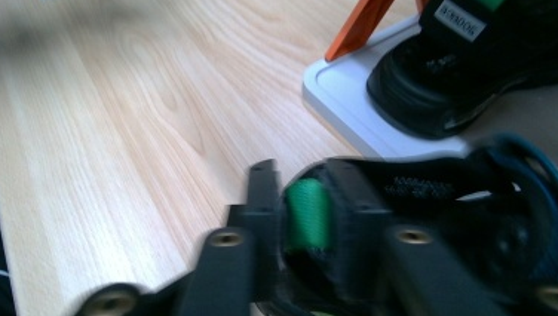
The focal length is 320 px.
Which is the far one, pixel (304, 60) or pixel (534, 137)? Answer in a sentence. Answer: When pixel (304, 60) and pixel (534, 137) are compared by camera distance, the farther is pixel (304, 60).
If I drew a straight line from pixel (520, 134) to pixel (377, 211), how long would it be in centimetres? Answer in a sentence. Answer: A straight line from pixel (520, 134) to pixel (377, 211) would be 19.6 cm long.
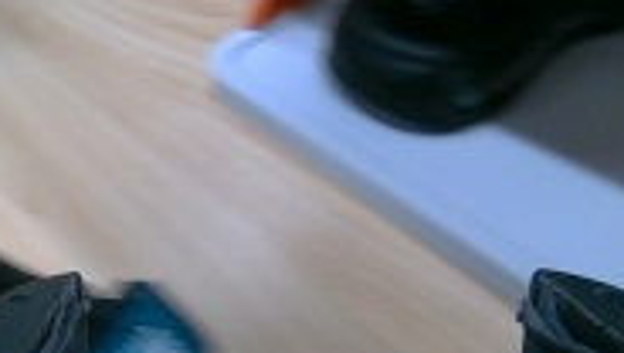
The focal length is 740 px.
Which is the far one, pixel (507, 307) or pixel (581, 103)? Answer in a sentence. Answer: When pixel (507, 307) and pixel (581, 103) are compared by camera distance, the farther is pixel (581, 103).
If I drew a straight line from pixel (357, 229) to pixel (239, 86), how long would it be in centimetres? Answer in a sentence. Answer: A straight line from pixel (357, 229) to pixel (239, 86) would be 8.0 cm long.
